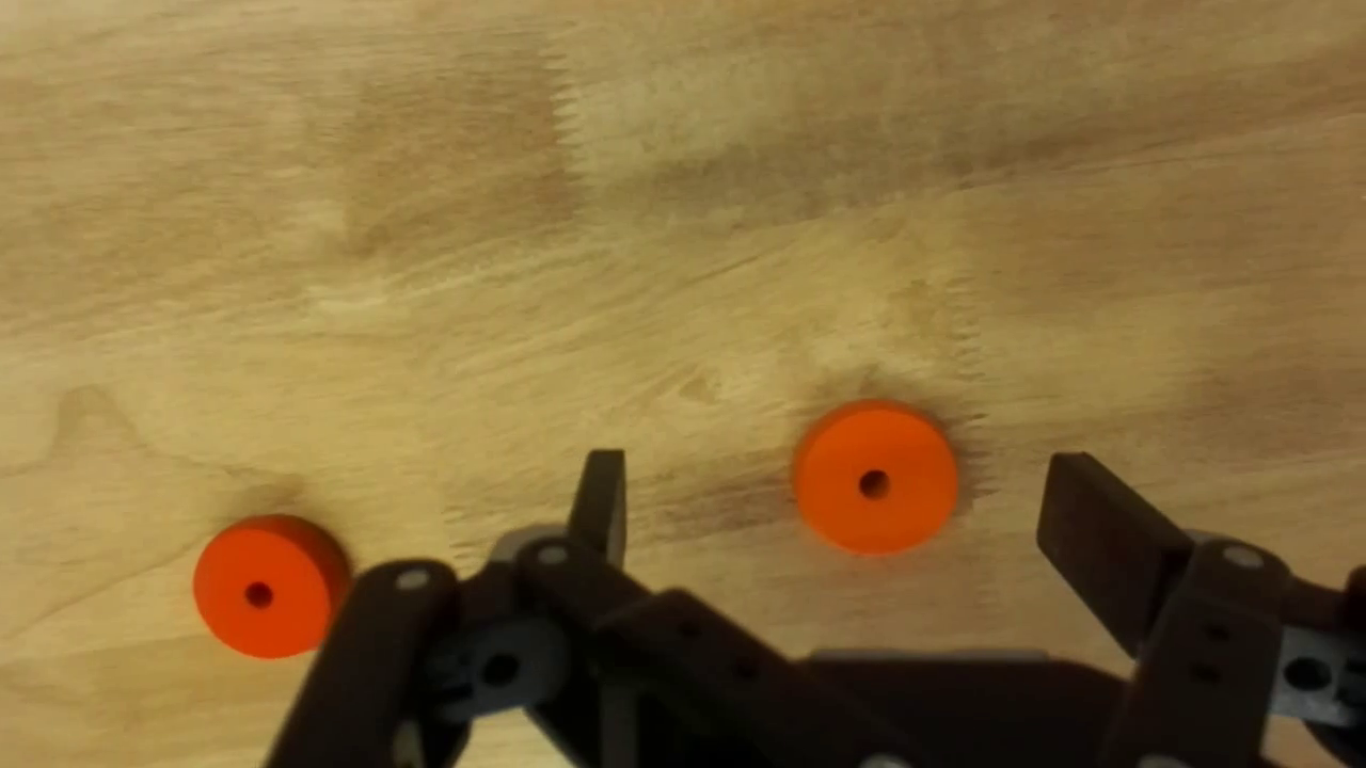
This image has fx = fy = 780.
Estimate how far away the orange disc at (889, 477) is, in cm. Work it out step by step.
True span ≈ 3.8 cm
Edges: (792, 477), (956, 477)
Span in the image = 956 − 792 = 164 px
Distance from the camera = focal length × true span ÷ span in the image = 780 × 3.8 ÷ 164 = 18.1 cm
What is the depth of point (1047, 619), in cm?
19.4
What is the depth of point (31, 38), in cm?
18.6
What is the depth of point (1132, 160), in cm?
17.3
